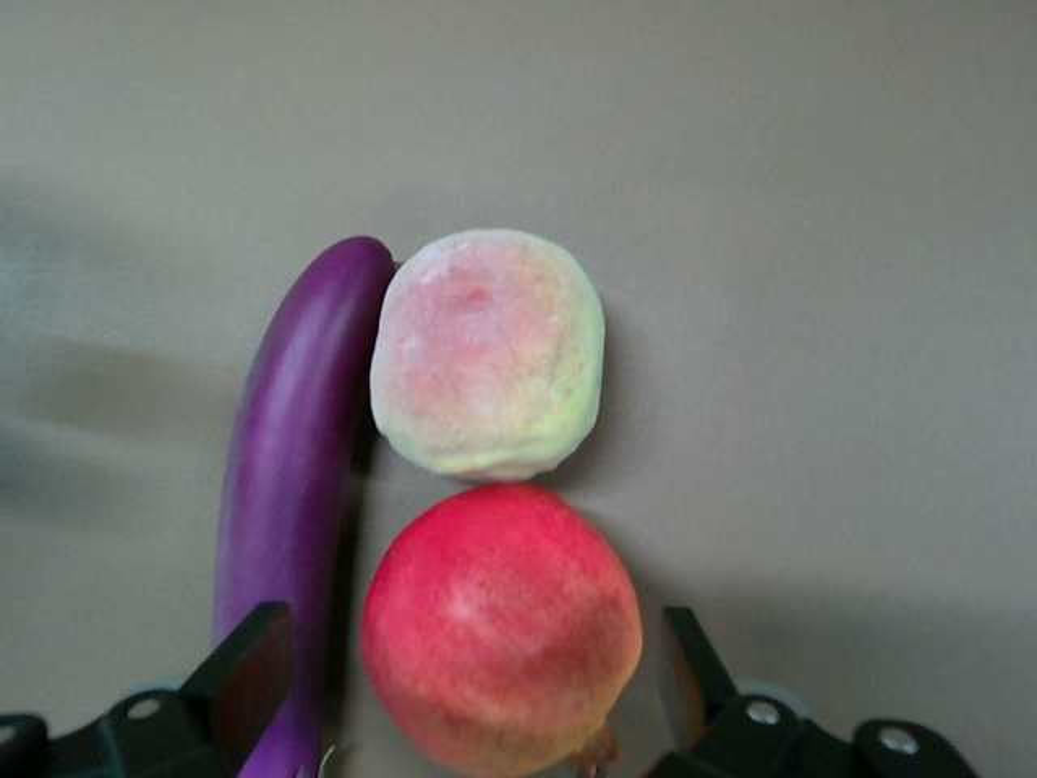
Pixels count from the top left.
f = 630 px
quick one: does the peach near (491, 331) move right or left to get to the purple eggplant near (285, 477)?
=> left
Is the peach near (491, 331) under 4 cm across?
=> no
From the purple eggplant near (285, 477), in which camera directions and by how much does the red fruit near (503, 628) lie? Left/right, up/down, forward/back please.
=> 7.2 cm right, 3.1 cm down, 4.7 cm back
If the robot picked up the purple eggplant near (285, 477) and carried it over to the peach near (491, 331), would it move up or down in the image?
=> up
